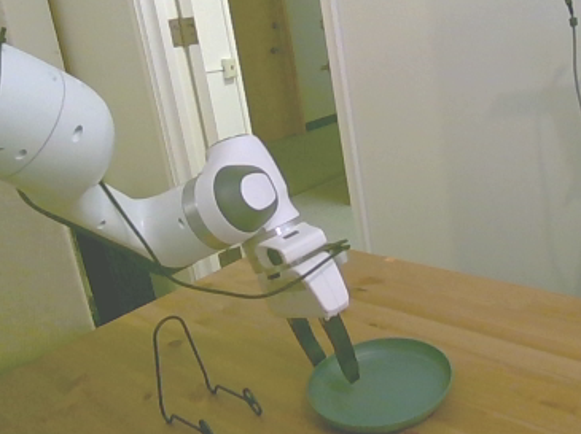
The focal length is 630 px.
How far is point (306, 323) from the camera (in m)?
0.882
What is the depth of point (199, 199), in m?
0.714
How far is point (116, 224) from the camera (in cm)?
69.8
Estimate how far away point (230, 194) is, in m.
0.711
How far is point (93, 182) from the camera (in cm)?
57.6
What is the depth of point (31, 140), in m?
0.509
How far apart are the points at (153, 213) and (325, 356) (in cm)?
32.1
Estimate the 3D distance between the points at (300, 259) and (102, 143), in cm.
29.3
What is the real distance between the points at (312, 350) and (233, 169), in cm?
30.3
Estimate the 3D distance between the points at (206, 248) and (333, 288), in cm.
15.9
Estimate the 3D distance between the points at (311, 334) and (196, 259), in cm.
21.5
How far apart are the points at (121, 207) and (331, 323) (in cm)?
29.0
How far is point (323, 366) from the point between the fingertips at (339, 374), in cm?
4.1
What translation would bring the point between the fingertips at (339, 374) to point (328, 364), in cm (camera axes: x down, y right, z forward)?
-0.1, -1.8, 3.7
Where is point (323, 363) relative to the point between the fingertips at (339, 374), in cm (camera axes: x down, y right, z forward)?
-0.4, -2.5, 3.4
